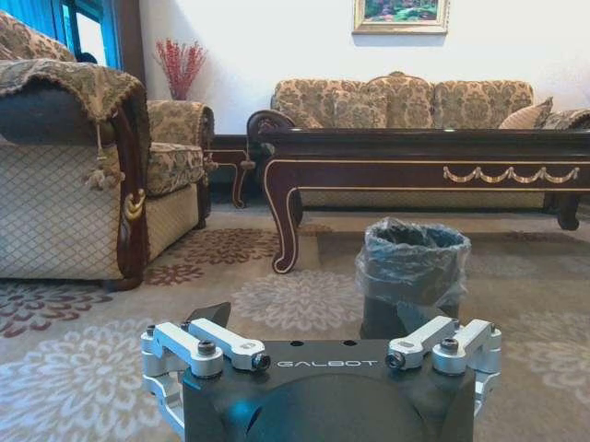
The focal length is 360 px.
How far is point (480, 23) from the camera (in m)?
2.997
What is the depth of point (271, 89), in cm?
314.8
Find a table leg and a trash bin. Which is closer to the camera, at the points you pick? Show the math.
Table leg: at (568, 202), depth ≈ 195.7 cm
Trash bin: at (410, 262), depth ≈ 73.9 cm
Comparison: 73.9 < 195.7
Closer: trash bin
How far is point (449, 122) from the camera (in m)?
2.751
